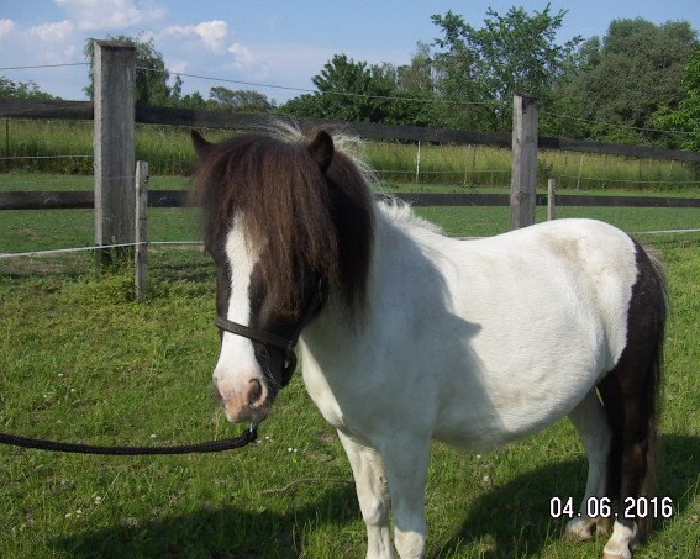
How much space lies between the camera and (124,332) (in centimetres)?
557

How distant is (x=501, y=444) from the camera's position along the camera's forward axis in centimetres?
278

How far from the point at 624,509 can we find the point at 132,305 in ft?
14.7

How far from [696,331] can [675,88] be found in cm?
4766

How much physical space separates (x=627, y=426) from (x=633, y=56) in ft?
185

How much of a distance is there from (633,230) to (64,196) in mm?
12068

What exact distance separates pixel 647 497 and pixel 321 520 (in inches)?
63.2

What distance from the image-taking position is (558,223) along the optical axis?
3.28m

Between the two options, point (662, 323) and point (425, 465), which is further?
point (662, 323)

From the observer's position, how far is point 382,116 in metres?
35.7

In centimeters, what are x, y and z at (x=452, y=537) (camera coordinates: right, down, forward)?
(50, 126, 321)

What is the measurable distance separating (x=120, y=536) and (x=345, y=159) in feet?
6.80

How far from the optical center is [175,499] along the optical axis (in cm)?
339

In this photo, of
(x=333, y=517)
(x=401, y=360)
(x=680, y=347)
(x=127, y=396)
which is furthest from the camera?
(x=680, y=347)

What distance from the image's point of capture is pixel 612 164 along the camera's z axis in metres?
21.6

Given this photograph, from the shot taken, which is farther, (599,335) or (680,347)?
(680,347)

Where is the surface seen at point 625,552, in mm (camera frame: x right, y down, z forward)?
(1314, 1302, 3123)

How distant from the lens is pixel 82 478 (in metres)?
3.44

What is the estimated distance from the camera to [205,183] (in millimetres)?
2074

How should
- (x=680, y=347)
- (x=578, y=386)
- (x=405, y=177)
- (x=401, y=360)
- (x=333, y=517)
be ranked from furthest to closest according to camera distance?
(x=405, y=177) → (x=680, y=347) → (x=333, y=517) → (x=578, y=386) → (x=401, y=360)

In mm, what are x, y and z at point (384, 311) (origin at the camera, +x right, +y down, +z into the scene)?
(126, 117, 2383)

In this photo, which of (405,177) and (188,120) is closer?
(188,120)

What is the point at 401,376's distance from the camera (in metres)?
2.37
